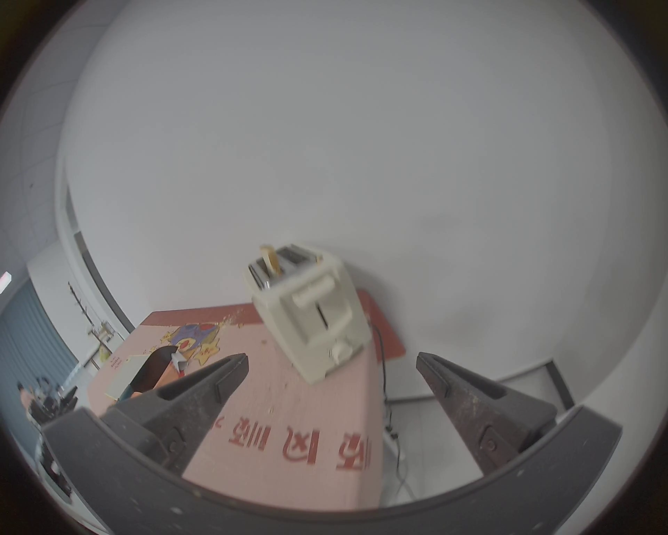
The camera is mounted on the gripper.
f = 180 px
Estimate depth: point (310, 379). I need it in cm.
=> about 24.1 cm
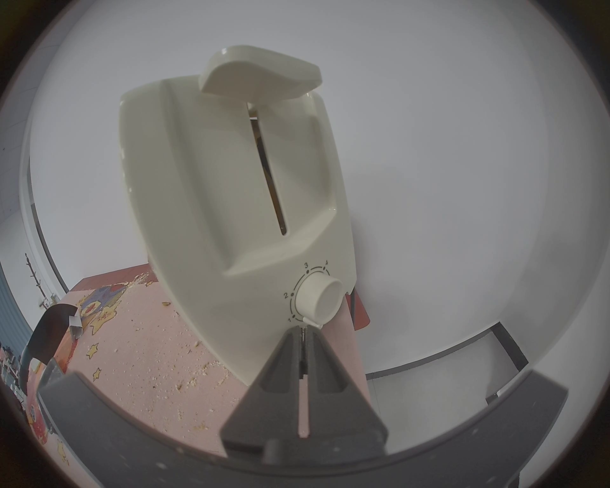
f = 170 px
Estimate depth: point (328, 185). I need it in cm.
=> about 10.1 cm
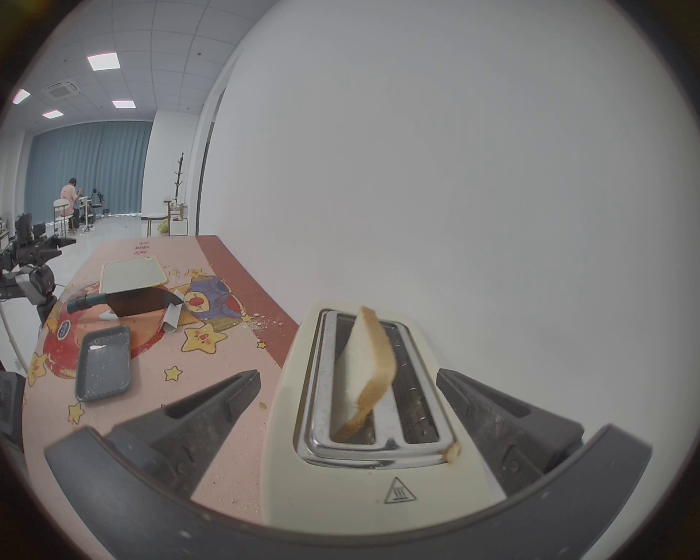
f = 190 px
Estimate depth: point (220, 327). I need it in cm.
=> about 32.9 cm
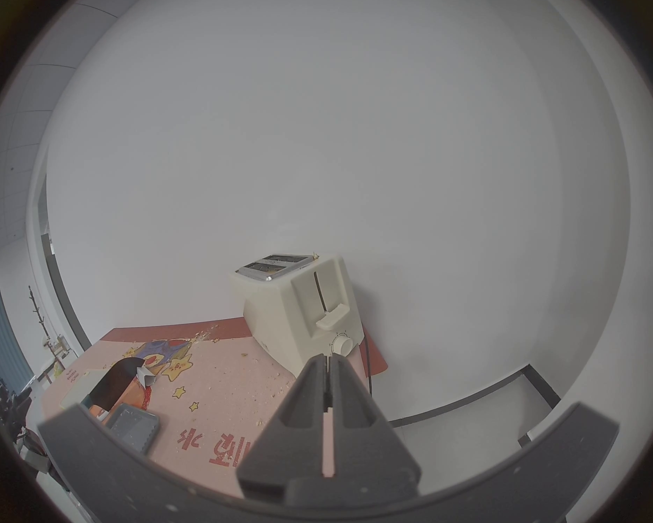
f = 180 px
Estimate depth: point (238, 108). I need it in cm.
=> about 31.7 cm
